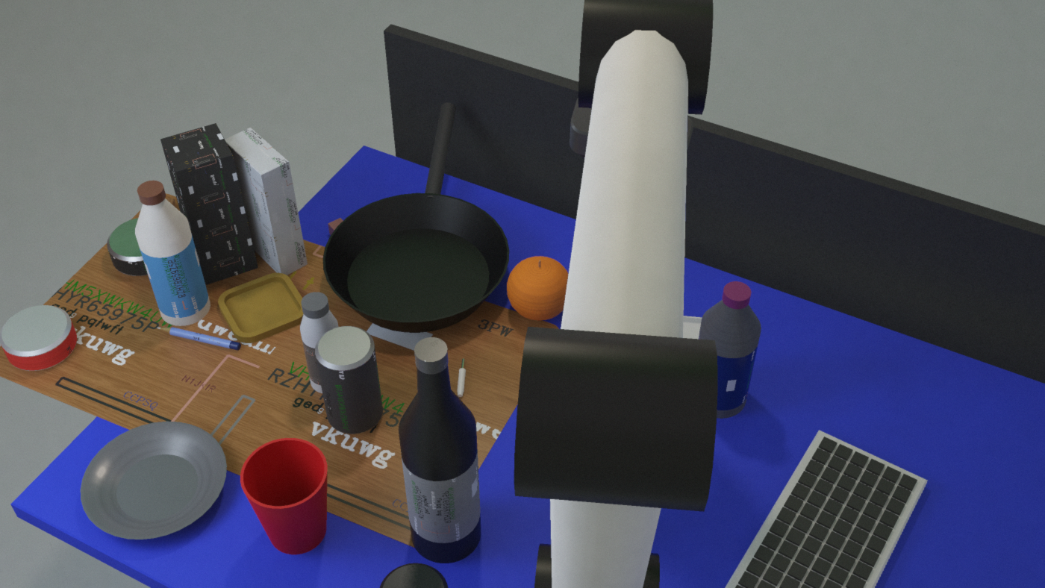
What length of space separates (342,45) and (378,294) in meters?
1.93

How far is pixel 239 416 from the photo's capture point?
141.1 cm

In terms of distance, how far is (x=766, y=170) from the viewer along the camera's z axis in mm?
1559

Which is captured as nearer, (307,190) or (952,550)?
(952,550)

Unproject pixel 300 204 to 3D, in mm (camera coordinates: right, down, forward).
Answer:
(-531, -215, 2855)

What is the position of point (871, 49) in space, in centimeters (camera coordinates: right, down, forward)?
(96.5, -67.6, 330.2)

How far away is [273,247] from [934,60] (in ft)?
7.63

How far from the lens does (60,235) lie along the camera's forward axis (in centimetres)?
277.9

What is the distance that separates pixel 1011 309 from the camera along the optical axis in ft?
4.97

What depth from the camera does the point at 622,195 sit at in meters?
0.80

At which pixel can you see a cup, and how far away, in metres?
(287, 484), 1.295 metres

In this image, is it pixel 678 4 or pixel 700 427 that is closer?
pixel 700 427

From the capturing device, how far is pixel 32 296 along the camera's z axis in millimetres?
2641

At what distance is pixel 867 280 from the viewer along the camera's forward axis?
1598mm

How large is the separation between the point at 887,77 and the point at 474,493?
238.1cm

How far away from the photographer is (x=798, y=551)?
1267mm

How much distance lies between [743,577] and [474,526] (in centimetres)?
28.5

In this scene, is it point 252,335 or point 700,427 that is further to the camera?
point 252,335
